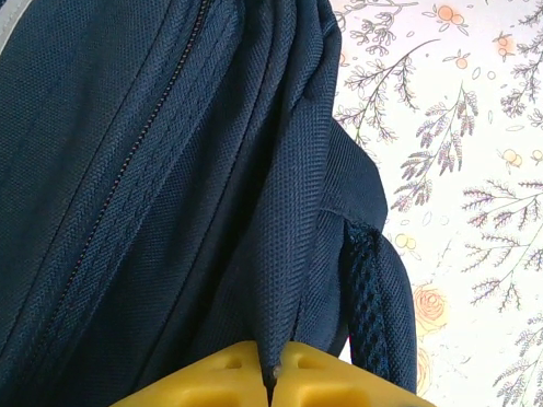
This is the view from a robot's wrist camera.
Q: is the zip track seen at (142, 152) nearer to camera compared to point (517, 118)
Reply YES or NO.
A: YES
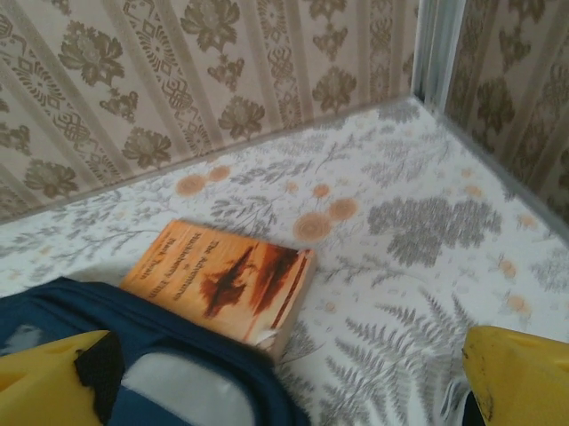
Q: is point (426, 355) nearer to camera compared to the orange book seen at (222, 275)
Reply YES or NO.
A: YES
